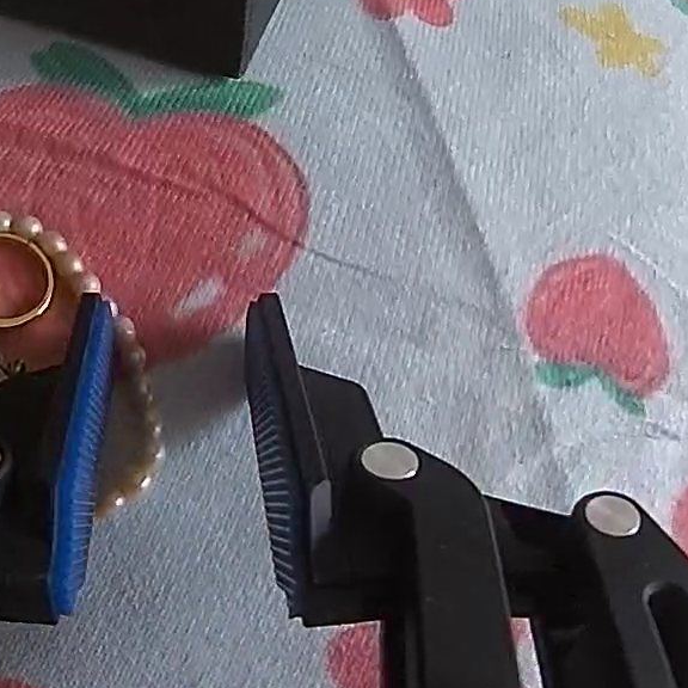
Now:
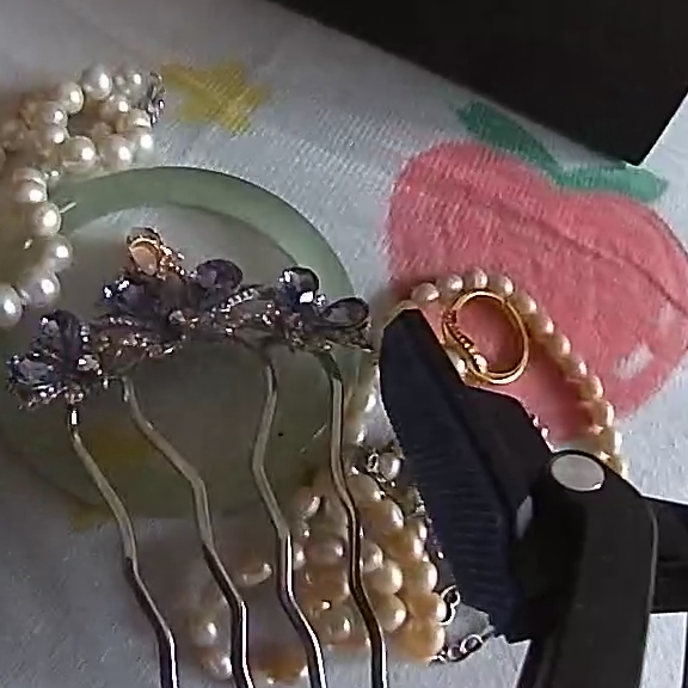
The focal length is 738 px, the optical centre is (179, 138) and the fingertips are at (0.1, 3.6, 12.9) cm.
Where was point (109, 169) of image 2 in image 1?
out of view
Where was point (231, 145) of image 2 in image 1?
out of view
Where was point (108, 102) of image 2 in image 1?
out of view
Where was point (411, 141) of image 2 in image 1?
out of view
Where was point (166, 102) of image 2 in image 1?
out of view
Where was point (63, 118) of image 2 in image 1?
out of view
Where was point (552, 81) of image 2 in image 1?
[124, 7]
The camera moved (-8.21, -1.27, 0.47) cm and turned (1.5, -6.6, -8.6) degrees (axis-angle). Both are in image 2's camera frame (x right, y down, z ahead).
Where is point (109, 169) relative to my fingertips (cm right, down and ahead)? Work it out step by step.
Same point in image 1: out of view, so can't triangulate
Depth by eye ≈ 15.4 cm
Right of the camera = (x − centre x) × depth / focal length = (109 − 179) × 15.4 / 738 = -1.5 cm
Down from the camera = (y − centre y) × depth / focal length = (169 − 138) × 15.4 / 738 = 0.6 cm
Offset = (right, down, depth) − fingertips = (-1.5, 0.6, 15.4) − (0.1, 3.6, 12.9) = (-1.6, -3.0, 2.5) cm
If I closed now, would that point be between the fingertips? no
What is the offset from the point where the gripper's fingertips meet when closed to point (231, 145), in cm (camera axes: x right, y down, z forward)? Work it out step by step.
Same point in image 1: out of view, so can't triangulate
Depth by eye ≈ 16.8 cm
Right of the camera = (x − centre x) × depth / focal length = (231 − 179) × 16.8 / 738 = 1.2 cm
Down from the camera = (y − centre y) × depth / focal length = (145 − 138) × 16.8 / 738 = 0.2 cm
Offset = (right, down, depth) − fingertips = (1.2, 0.2, 16.8) − (0.1, 3.6, 12.9) = (1.1, -3.4, 3.9) cm
If I closed now, would that point be between the fingertips? no
